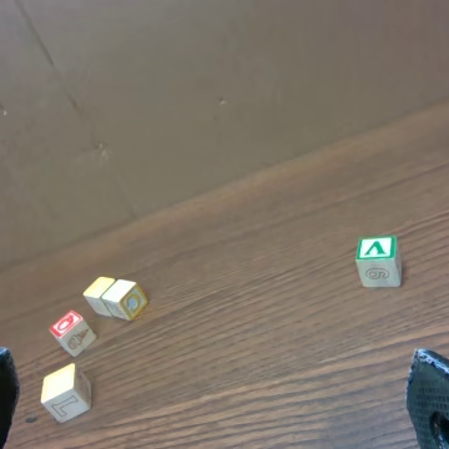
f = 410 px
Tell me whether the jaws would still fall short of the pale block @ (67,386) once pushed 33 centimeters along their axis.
no
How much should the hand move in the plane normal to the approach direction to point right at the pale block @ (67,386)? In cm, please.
Aligning the claw with the pale block @ (67,386) in the gripper frame takes 12.1 centimeters to the left and 19.5 centimeters down.
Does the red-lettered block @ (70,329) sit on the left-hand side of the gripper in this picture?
yes
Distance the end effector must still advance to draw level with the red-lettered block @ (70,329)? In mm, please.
Looks like 256 millimeters.
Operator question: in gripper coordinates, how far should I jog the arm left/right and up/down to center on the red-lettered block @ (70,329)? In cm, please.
You'd move 14.4 centimeters to the left and 19.9 centimeters down.
